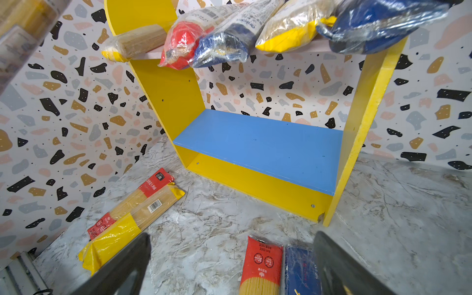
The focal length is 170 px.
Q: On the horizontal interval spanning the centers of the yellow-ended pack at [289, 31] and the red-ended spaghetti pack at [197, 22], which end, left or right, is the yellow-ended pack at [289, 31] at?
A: Right.
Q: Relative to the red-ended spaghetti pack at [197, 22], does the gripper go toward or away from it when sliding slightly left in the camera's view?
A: Toward.
